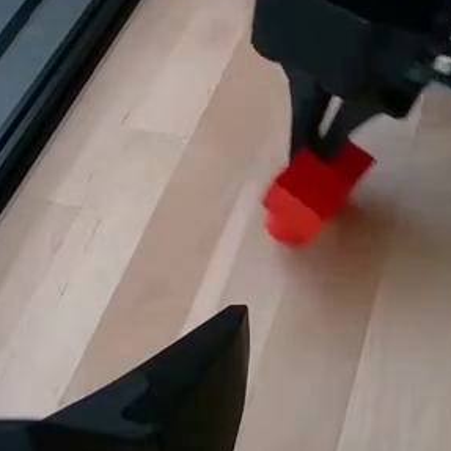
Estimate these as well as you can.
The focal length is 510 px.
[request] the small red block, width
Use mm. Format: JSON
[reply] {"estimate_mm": 34}
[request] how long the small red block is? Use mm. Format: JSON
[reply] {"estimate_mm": 66}
